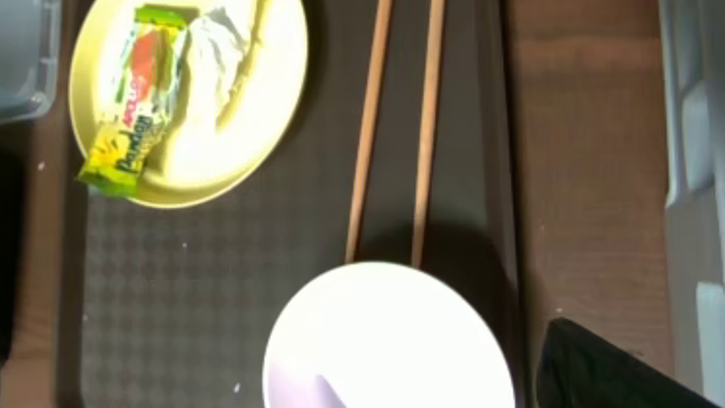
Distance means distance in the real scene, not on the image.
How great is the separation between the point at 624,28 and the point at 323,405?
0.812ft

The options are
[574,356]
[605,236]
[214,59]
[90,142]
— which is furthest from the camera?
[90,142]

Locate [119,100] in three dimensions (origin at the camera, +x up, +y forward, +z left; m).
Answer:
(0.070, 0.405, 0.165)

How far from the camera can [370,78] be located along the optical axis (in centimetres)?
36.3

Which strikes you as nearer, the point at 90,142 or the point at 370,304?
the point at 370,304

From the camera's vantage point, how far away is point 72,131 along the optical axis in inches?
17.20

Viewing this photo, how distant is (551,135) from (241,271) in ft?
0.625

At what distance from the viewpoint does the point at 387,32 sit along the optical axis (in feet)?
1.193

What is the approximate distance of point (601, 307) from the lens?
0.326 metres

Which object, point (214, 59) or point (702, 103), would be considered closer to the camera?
point (702, 103)

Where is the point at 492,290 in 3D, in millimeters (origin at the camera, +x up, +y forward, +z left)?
(-43, 338, -63)

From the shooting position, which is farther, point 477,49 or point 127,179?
point 127,179

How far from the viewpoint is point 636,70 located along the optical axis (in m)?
0.329

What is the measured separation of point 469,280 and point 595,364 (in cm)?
25.5

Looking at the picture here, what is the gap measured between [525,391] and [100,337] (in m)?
0.269

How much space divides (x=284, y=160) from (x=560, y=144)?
152mm

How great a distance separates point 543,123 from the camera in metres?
0.340

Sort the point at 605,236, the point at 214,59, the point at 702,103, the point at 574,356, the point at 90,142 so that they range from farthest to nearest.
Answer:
the point at 90,142, the point at 214,59, the point at 605,236, the point at 702,103, the point at 574,356

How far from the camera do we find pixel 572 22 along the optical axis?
339 millimetres

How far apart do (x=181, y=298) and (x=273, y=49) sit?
16.8cm

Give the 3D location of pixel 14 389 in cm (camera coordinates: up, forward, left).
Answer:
(-13.7, 43.6, 25.3)

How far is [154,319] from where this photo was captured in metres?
0.403

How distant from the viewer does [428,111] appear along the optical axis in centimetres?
35.2
